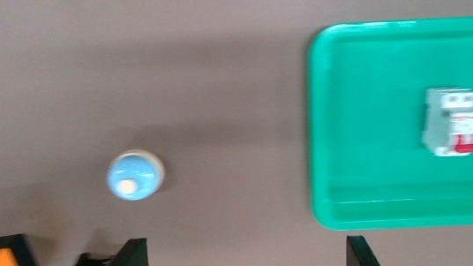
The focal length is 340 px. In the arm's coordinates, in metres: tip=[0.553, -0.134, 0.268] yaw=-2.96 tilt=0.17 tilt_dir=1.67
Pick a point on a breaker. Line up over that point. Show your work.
Breaker: at (456, 125)
Spot straight below the gripper: (261, 104)
Error right in the image ≈ 0.211 m
Error up in the image ≈ -0.008 m
Image right, in the arm's axes = (cos(yaw), sin(yaw)) = (cos(-2.96), sin(-2.96)) = (-0.984, -0.181)
Image up, in the arm's axes = (-sin(yaw), cos(yaw)) = (0.181, -0.984)
Move = error right × image right + error up × image up = 0.211 × (-0.984, -0.181) + (-0.008) × (0.181, -0.984) = (-0.209, -0.030) m
New position = tip + move = (0.553, -0.134) + (-0.209, -0.030) = (0.344, -0.164) m
Length of the move = √((-0.209)² + (-0.030)²) = 0.211 m
Lined up before the move (within 0.02 m)? 0.211 ≥ 0.02, so no
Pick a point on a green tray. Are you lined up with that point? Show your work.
Green tray: at (376, 178)
Spot straight below the gripper: (261, 104)
Error right in the image ≈ 0.153 m
Error up in the image ≈ -0.103 m
Image right, in the arm's axes = (cos(yaw), sin(yaw)) = (cos(-2.96), sin(-2.96)) = (-0.984, -0.181)
Image up, in the arm's axes = (-sin(yaw), cos(yaw)) = (0.181, -0.984)
Move = error right × image right + error up × image up = 0.153 × (-0.984, -0.181) + (-0.103) × (0.181, -0.984) = (-0.169, 0.074) m
New position = tip + move = (0.553, -0.134) + (-0.169, 0.074) = (0.384, -0.060) m
Length of the move = √((-0.169)² + 0.074²) = 0.184 m
Lined up (within 0.02 m)? 0.184 ≥ 0.02, so no
